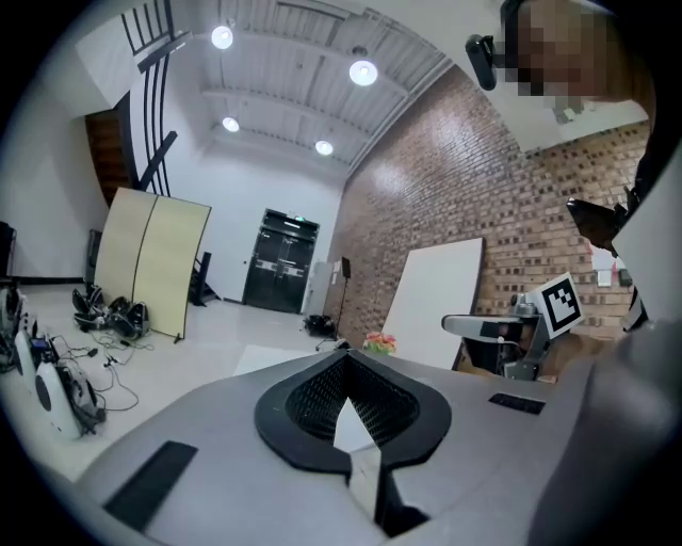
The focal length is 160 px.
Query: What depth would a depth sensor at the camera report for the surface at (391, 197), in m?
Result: 2.69
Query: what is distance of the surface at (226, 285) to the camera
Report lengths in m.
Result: 4.40
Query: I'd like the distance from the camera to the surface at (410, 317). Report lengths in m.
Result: 1.47
